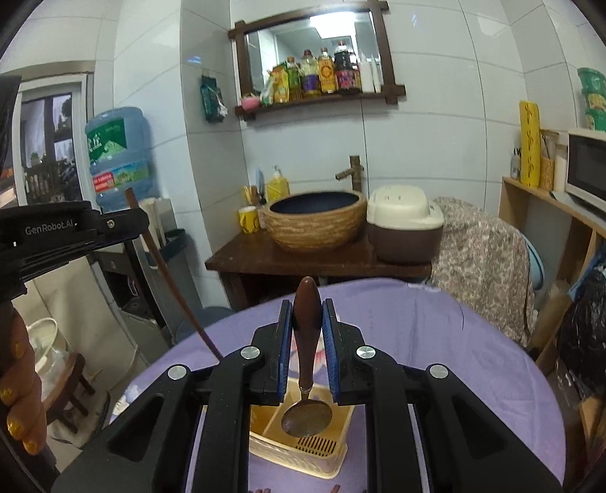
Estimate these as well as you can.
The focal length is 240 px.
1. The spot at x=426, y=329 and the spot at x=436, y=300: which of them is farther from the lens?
the spot at x=436, y=300
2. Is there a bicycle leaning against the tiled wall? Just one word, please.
No
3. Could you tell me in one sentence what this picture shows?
A black gripper holds a spoon with a wooden handle above a table with a purple cover, in a white-tiled room with a basin, a mirror and a water dispenser.
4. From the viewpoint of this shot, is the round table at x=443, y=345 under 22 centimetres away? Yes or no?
no
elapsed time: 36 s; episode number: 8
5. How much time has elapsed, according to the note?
36 seconds
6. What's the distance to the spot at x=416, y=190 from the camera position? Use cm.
69.6 centimetres
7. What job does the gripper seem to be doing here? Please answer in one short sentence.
It seems to be holding a spoon over a small basket, perhaps to put it in or take it out.
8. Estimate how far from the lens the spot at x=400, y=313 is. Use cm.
45.9 centimetres
